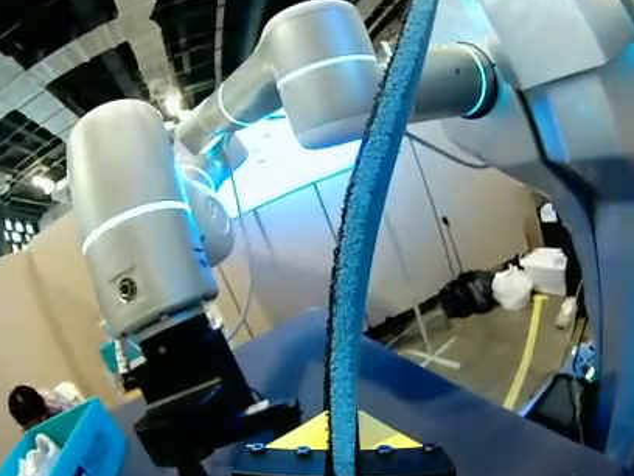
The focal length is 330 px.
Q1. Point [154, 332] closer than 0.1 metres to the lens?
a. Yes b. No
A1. b

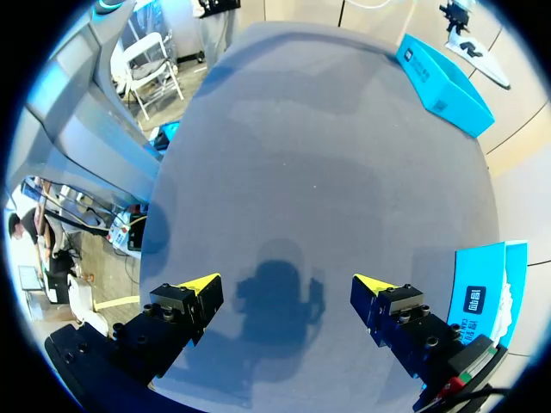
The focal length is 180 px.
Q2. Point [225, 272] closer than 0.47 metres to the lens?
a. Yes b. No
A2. a

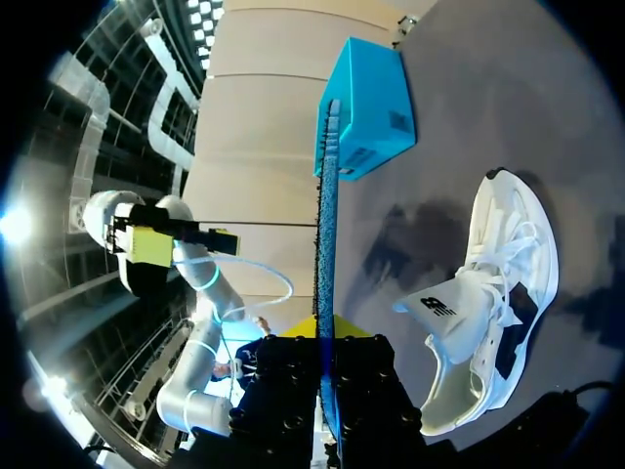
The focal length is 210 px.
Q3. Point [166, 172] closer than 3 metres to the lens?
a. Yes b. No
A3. b

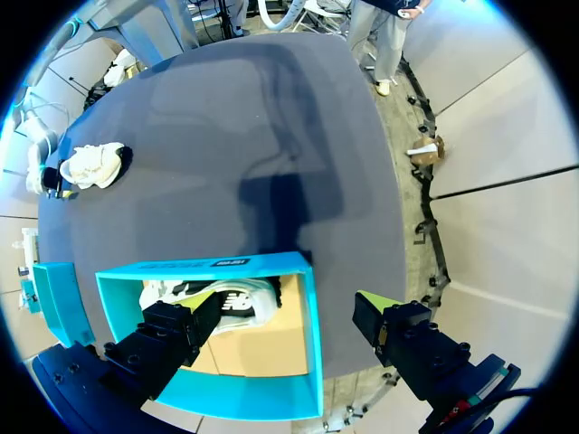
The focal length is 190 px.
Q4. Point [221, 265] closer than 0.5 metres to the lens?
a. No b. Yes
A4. b

